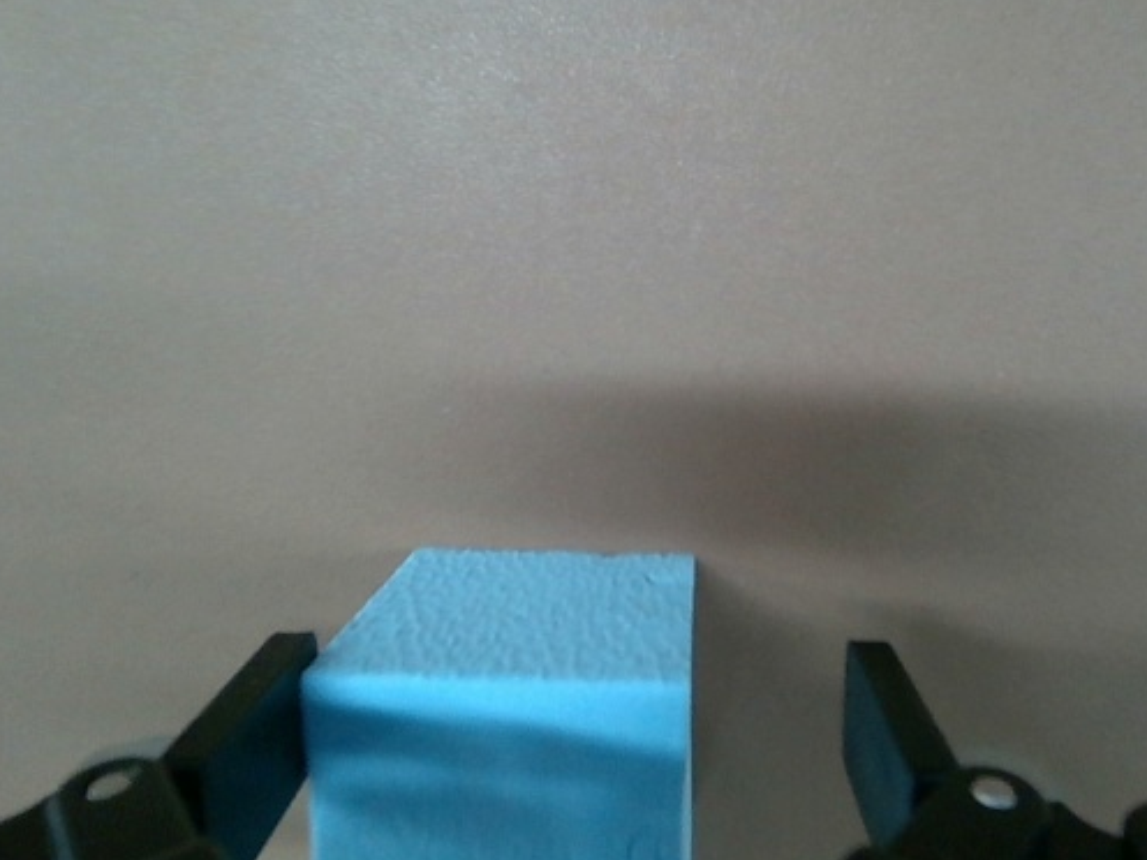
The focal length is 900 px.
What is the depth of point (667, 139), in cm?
18.4
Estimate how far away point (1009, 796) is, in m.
0.102
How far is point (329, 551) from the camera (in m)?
0.195
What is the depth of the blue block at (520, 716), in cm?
13.8
